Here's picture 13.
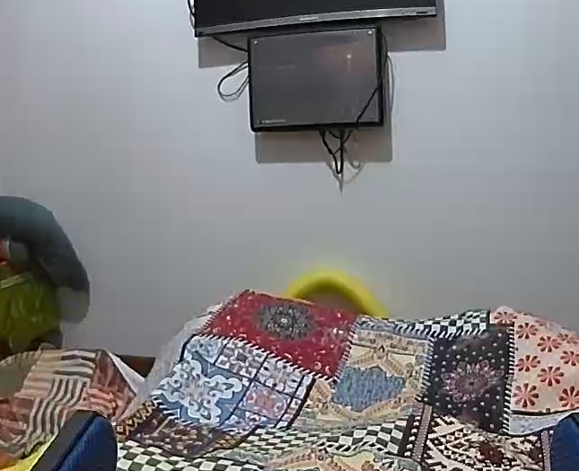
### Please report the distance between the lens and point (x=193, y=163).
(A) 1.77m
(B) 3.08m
A

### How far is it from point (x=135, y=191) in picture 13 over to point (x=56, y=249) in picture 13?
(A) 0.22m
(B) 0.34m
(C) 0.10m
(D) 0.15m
B

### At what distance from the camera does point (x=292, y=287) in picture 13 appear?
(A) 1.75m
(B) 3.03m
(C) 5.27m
A

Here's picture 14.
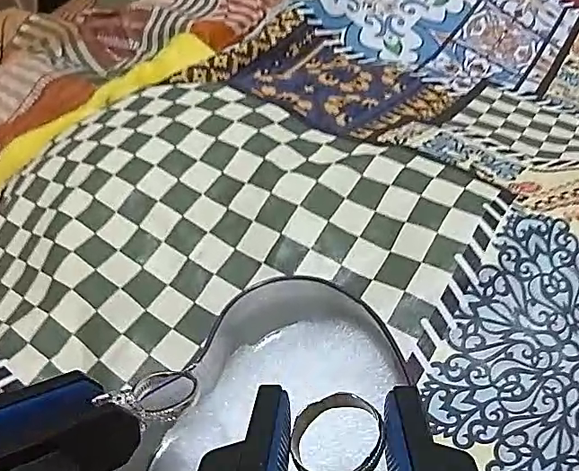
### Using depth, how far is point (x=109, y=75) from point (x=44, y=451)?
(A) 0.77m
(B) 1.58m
A

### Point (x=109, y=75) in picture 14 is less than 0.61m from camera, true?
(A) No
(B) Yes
A

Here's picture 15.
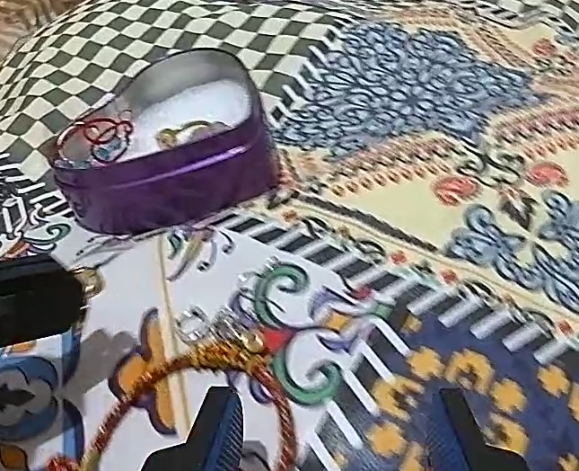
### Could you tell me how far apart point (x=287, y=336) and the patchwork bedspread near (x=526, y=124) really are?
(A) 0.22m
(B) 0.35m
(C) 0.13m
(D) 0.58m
C

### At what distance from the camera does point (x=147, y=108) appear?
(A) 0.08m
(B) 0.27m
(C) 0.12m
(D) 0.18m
B

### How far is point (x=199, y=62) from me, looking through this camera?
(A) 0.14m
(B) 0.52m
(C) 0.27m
C

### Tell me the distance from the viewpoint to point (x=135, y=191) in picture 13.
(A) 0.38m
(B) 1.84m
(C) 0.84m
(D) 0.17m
B

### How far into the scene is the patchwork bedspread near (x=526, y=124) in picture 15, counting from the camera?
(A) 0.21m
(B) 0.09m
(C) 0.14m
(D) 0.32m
A

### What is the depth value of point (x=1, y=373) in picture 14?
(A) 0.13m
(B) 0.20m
B

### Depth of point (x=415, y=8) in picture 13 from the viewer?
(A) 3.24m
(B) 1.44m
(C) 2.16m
B

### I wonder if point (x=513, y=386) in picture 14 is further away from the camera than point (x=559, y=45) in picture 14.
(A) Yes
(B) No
B

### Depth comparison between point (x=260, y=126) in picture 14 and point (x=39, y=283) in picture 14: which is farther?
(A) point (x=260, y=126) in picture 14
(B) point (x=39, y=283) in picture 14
A

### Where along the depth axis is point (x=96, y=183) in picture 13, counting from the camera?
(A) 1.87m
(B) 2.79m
A

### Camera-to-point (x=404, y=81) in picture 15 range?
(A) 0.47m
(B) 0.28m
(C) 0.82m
B

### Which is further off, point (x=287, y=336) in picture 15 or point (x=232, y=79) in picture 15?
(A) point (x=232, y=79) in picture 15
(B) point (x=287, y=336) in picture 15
A

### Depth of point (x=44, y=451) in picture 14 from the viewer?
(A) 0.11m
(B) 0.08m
A

